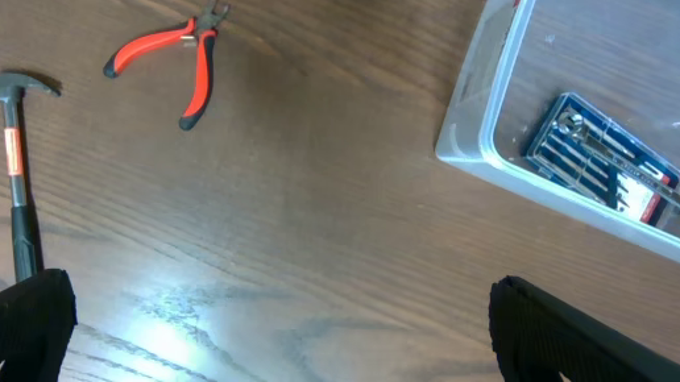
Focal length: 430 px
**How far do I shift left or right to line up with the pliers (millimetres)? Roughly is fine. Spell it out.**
left sixty-eight millimetres

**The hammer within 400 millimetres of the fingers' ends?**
yep

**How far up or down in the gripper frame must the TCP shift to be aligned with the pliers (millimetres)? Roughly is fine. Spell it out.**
up five millimetres

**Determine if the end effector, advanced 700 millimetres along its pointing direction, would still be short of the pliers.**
nope

